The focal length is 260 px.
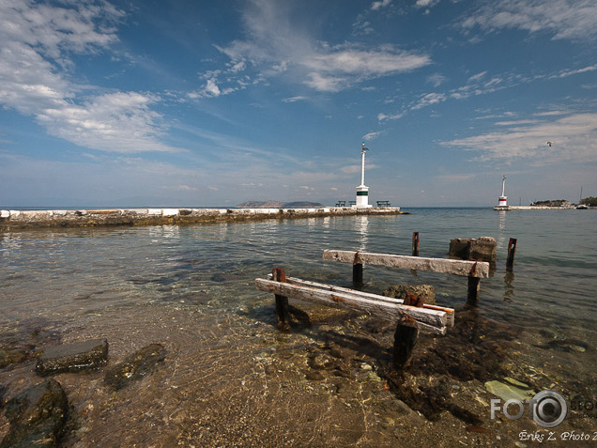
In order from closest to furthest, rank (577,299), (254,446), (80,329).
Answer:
(254,446), (80,329), (577,299)

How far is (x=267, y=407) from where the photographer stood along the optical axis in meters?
2.83

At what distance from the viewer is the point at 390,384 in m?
3.25

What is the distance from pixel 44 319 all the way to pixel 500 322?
8.44m

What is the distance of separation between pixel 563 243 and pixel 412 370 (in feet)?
56.0

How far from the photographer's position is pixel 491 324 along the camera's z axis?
16.4 ft

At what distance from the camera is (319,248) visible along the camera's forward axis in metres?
13.1

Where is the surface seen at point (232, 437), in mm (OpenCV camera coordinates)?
(-624, 1992, 2434)

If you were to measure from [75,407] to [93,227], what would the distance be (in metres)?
24.2

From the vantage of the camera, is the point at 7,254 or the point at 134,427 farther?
the point at 7,254

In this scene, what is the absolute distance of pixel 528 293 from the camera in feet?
22.1

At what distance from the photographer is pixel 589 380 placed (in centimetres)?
341

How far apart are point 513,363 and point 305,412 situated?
3.04 metres

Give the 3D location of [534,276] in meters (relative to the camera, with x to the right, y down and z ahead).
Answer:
(7.20, 1.62, 8.34)

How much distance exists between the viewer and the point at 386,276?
8297 mm

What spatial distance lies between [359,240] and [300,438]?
13.7 m

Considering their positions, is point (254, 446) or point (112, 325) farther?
point (112, 325)

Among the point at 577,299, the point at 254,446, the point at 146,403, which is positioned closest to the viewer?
the point at 254,446

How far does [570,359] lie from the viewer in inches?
153

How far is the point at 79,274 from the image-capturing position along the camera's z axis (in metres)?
7.53

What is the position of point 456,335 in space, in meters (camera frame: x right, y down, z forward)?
(2.64, 1.88, 4.53)

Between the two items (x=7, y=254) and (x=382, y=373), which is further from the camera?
(x=7, y=254)

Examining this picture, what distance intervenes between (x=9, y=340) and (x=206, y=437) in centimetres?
391
